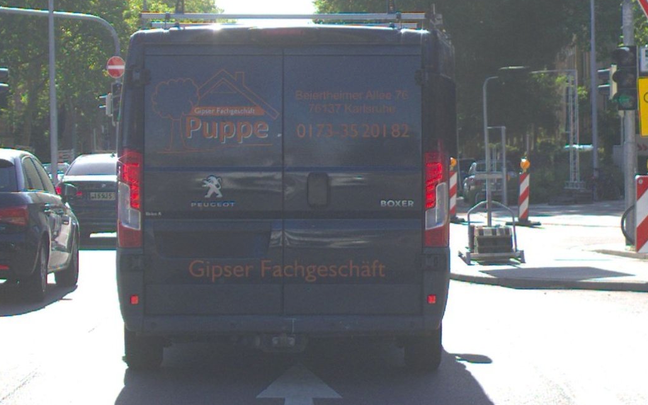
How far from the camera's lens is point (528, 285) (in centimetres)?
2253

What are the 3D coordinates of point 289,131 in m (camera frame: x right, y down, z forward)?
(-0.20, -0.41, 12.64)

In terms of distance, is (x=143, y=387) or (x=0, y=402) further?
(x=143, y=387)

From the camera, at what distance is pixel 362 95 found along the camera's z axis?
12.7 meters

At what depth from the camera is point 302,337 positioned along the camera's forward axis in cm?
1256

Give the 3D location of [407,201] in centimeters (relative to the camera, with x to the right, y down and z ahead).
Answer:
(49, -1, 1264)

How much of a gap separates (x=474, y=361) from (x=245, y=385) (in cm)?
201

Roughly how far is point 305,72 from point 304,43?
176mm

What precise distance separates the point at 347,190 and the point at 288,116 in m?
0.56

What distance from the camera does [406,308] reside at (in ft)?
41.6

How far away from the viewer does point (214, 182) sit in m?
12.6

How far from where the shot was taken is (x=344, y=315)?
500 inches

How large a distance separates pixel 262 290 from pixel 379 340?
2.46 ft

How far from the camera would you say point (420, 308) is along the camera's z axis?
1269cm

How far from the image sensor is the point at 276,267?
496 inches

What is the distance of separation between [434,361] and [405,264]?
939 mm

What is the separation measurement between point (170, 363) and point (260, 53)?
207 centimetres

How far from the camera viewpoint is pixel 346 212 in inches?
496

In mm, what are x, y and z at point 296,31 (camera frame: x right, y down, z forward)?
(-180, -1093, 13875)
